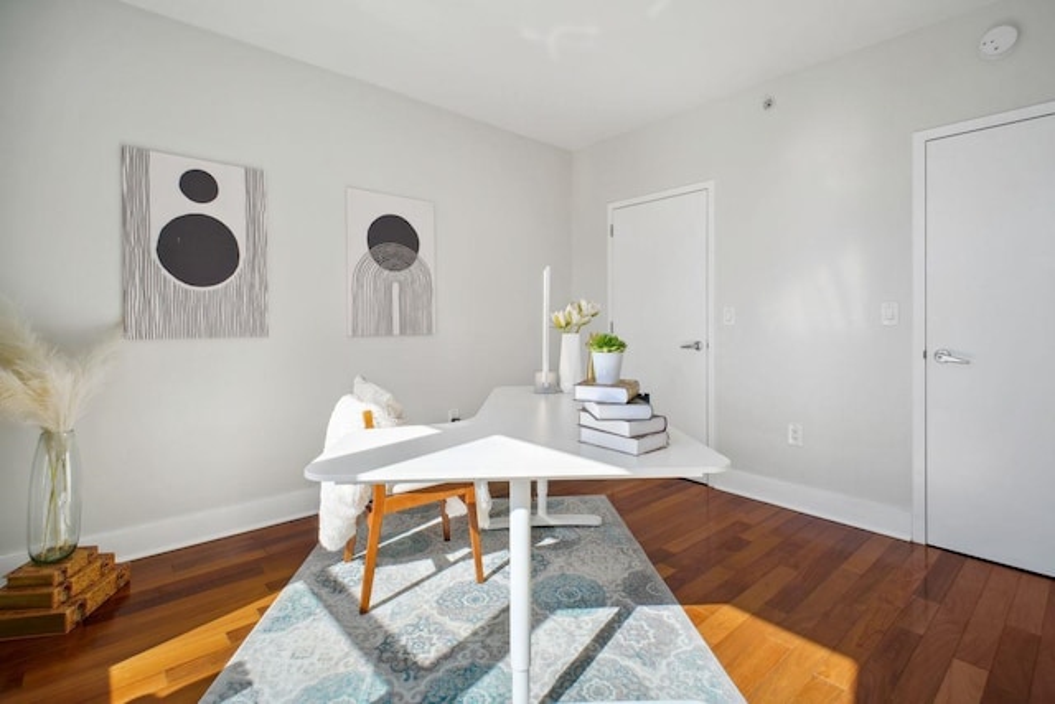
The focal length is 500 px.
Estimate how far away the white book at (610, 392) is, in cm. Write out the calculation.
Edges: (573, 391), (640, 391)
Real span ~ 16.6 cm
Apparent span = 640 - 573 = 67 px
Depth = focal length * real span / apparent span = 500 * 16.6 / 67 = 123.9 cm
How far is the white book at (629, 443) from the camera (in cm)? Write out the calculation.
Edges: (579, 440), (669, 444)
Real span ~ 21.0 cm
Apparent span = sqrt((669 - 579)**2 + (444 - 440)**2) = 90 px
Depth = focal length * real span / apparent span = 500 * 21.0 / 90 = 116.7 cm
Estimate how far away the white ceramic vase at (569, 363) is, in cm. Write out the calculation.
Edges: (566, 333), (570, 394)
Real span ~ 24.6 cm
Apparent span = sqrt((570 - 566)**2 + (394 - 333)**2) = 61 px
Depth = focal length * real span / apparent span = 500 * 24.6 / 61 = 201.6 cm
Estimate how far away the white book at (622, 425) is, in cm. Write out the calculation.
Edges: (579, 422), (667, 427)
Real span ~ 20.6 cm
Apparent span = sqrt((667 - 579)**2 + (427 - 422)**2) = 88 px
Depth = focal length * real span / apparent span = 500 * 20.6 / 88 = 117.0 cm
